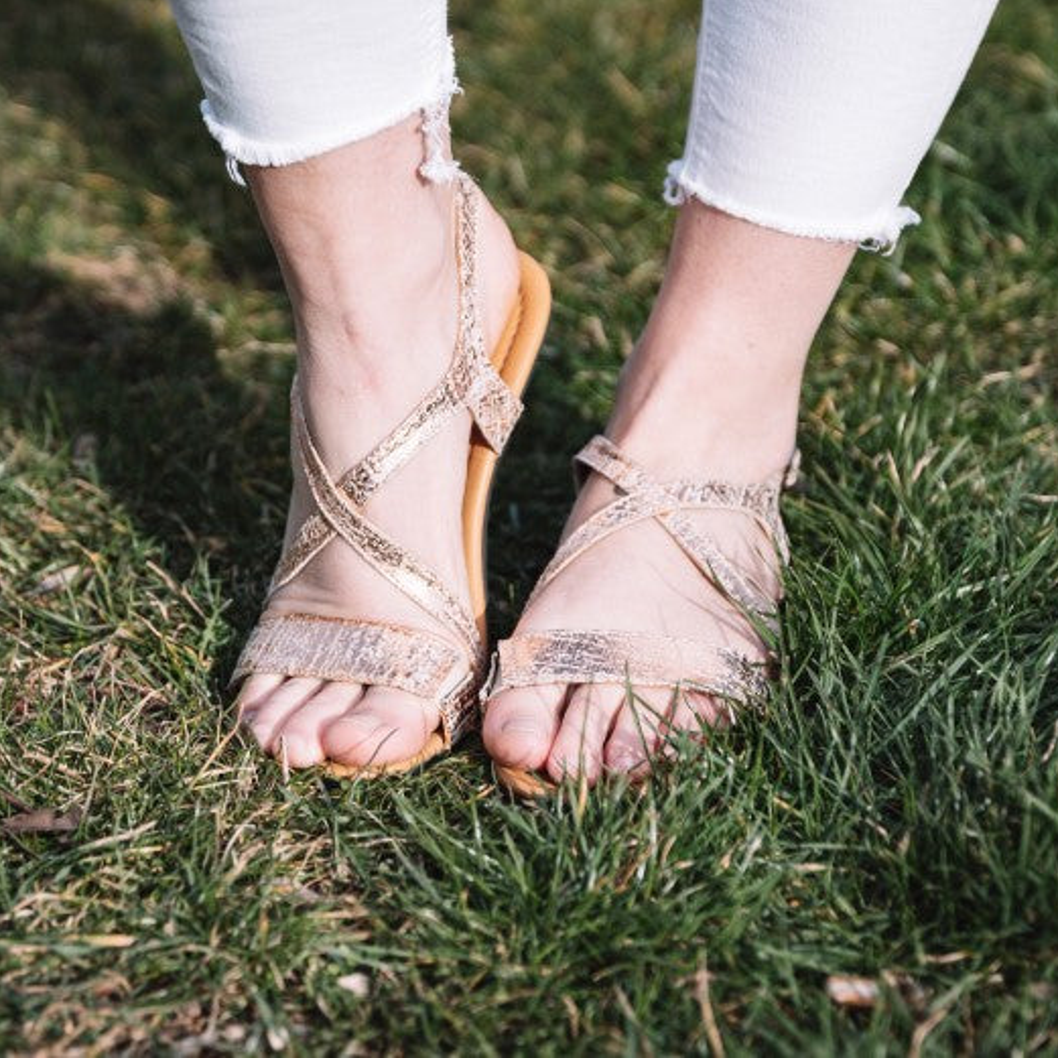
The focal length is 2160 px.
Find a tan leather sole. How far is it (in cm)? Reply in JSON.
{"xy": [480, 482], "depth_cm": 76.9}
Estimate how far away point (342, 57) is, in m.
0.651
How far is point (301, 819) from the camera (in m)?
0.701
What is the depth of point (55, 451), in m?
0.876
